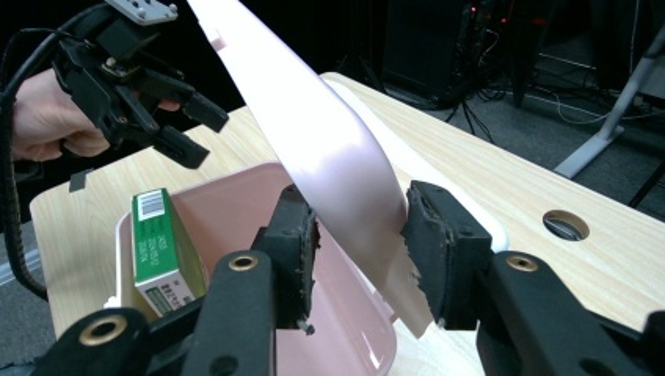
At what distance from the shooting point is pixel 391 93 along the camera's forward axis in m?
1.887

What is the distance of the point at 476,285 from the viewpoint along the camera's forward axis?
0.241ft

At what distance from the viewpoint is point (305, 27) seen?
148.6 cm

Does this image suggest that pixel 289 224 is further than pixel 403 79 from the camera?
No

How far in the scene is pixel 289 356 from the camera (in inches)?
12.53

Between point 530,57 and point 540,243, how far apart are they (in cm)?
130.6

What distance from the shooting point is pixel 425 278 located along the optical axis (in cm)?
8.6

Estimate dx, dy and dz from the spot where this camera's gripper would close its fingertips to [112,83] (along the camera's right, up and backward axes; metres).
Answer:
(-0.176, 0.085, -0.144)

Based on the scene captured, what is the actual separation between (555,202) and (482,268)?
0.447m

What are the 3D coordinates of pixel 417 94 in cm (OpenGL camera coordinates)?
(46.1, 49.7, -182.6)

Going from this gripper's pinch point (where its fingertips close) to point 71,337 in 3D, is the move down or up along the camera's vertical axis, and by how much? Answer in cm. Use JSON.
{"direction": "down", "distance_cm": 1.7}

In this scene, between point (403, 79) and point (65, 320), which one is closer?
point (65, 320)

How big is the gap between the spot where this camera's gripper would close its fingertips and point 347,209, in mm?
23

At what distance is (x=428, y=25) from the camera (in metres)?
1.547

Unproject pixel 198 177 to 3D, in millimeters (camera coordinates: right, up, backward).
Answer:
(-205, 15, -523)

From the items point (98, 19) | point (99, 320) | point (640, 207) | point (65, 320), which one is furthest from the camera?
point (640, 207)

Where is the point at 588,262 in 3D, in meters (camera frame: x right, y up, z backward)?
(0.283, -0.083, -0.373)

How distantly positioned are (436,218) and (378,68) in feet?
5.740

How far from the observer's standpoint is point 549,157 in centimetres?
145.9

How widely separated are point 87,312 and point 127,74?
0.875 ft

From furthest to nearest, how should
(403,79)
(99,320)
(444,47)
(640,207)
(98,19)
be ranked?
1. (403,79)
2. (444,47)
3. (640,207)
4. (98,19)
5. (99,320)

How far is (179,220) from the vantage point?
0.308 metres

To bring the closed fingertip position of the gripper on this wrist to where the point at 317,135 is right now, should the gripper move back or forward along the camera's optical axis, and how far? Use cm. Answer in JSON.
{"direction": "back", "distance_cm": 2.4}

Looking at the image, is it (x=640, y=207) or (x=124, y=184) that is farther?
(x=640, y=207)

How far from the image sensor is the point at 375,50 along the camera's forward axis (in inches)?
64.99

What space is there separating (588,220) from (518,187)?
0.088 meters

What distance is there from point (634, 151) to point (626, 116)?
192 millimetres
